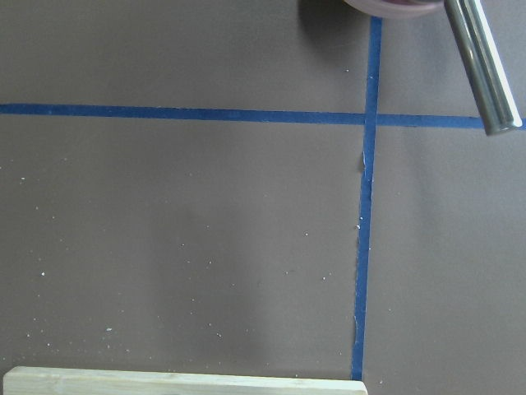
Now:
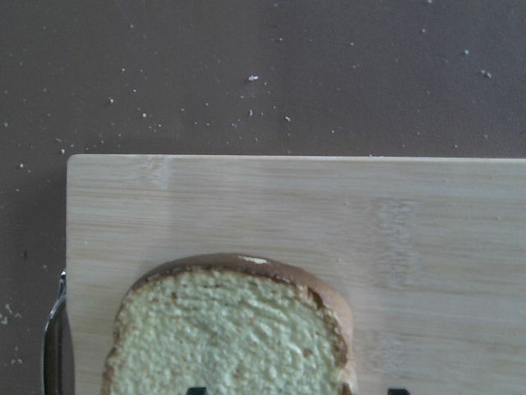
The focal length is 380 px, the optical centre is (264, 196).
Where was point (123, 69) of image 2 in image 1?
[35, 318]
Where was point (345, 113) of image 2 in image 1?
[157, 349]
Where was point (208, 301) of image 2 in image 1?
out of view
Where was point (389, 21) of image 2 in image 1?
[176, 306]
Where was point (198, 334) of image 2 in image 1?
out of view
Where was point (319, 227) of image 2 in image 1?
out of view
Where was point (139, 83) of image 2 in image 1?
[44, 326]
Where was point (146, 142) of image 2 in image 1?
[50, 359]
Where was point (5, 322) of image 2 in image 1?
out of view
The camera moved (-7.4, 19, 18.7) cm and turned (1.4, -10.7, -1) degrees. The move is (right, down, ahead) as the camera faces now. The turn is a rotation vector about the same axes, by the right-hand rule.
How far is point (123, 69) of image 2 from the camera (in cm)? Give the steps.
Match in image 1: (35, 318)
Lens distortion: small
Corrected for the turn = (35, 318) rotated by (-1.4, 10.7, 1) degrees = (120, 314)
Shift in y = 314 - 69 = 245 px
Pixels from centre = 314 - 196 = 118 px
Depth = (focal length * move down - pixels from centre * move ahead) / shift = (380 * 19 - 118 * 18.7) / 245 = (7220 - 2206.6) / 245 = 5013.4 / 245 = 20.5 cm
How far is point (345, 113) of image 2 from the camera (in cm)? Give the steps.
Match in image 1: (157, 349)
Lens distortion: small
Corrected for the turn = (157, 349) rotated by (-1.4, 10.7, 1) degrees = (227, 353)
Shift in y = 353 - 113 = 240 px
Pixels from centre = 353 - 196 = 157 px
Depth = (focal length * move down - pixels from centre * move ahead) / shift = (380 * 19 - 157 * 18.7) / 240 = (7220 - 2935.9) / 240 = 4284.1 / 240 = 17.9 cm
